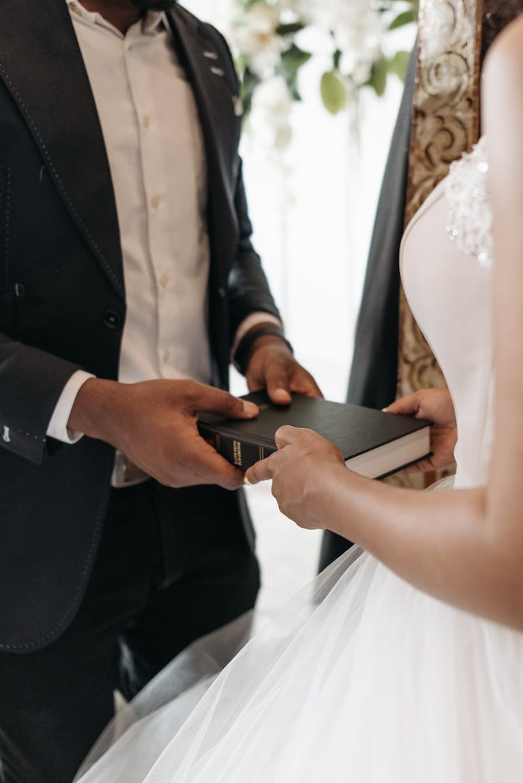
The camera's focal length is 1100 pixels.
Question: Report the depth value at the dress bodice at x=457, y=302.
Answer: 30.9 inches

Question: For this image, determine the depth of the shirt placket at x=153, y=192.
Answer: 43.0 inches

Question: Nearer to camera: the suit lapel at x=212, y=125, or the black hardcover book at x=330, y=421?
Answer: The black hardcover book

